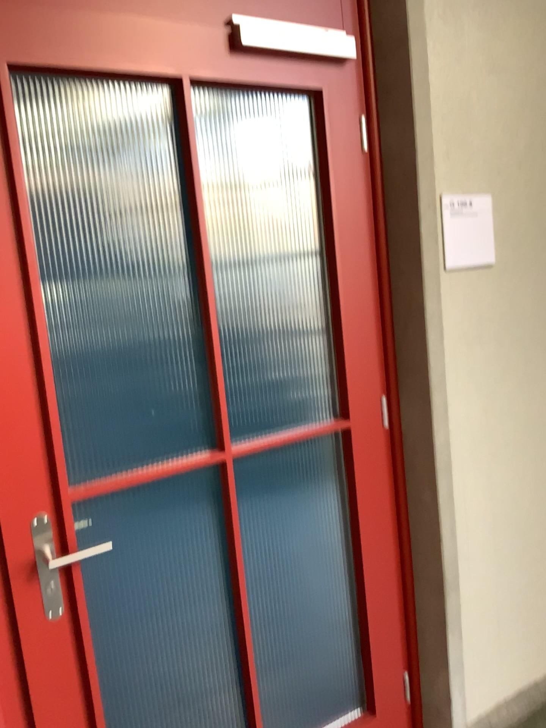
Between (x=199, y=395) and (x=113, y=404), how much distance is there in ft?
0.67

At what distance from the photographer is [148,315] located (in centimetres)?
142

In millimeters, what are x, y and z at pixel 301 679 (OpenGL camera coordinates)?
(76, -884, -1700)

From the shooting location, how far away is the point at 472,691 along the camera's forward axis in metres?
1.95

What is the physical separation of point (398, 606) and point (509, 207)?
1.29 m

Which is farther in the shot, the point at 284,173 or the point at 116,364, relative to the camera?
the point at 284,173

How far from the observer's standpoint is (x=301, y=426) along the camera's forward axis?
1645 millimetres

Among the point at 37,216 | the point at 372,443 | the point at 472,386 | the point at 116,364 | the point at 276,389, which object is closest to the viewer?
the point at 37,216

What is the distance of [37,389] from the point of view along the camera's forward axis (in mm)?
1263

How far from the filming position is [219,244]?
1493 mm

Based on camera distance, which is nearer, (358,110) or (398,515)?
(358,110)

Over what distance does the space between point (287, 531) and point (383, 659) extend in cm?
56

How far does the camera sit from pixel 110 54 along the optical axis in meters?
1.30

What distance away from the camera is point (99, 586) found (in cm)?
138

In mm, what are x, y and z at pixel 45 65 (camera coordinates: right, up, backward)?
(-462, 599, -1236)

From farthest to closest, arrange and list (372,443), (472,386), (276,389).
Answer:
(472,386) → (372,443) → (276,389)

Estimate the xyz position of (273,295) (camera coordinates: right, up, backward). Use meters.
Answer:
(0.00, 0.18, -1.62)

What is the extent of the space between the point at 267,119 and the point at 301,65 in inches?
11.8

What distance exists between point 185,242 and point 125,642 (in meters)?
0.94

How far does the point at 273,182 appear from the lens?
5.96 feet

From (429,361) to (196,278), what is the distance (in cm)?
72

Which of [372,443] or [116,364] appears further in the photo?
[372,443]

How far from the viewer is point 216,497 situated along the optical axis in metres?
1.53
